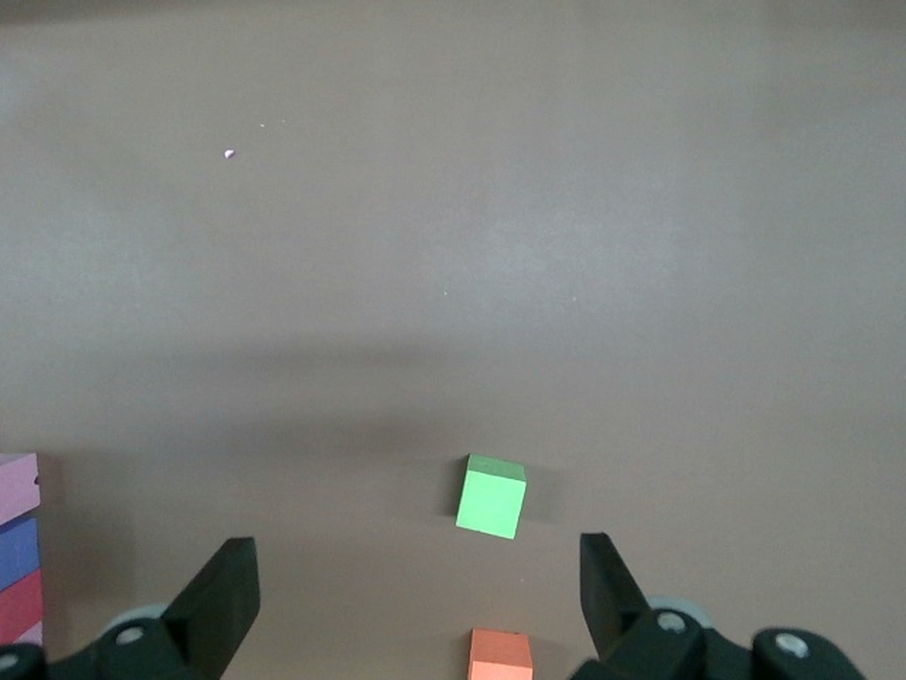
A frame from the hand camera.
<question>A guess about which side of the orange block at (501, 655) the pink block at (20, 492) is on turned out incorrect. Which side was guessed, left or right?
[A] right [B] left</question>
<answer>A</answer>
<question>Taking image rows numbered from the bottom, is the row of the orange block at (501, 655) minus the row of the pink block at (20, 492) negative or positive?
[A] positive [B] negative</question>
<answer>B</answer>
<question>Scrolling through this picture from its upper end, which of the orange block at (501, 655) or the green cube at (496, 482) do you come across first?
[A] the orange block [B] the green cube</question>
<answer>B</answer>
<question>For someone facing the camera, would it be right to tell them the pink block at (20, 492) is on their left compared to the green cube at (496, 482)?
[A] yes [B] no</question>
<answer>B</answer>
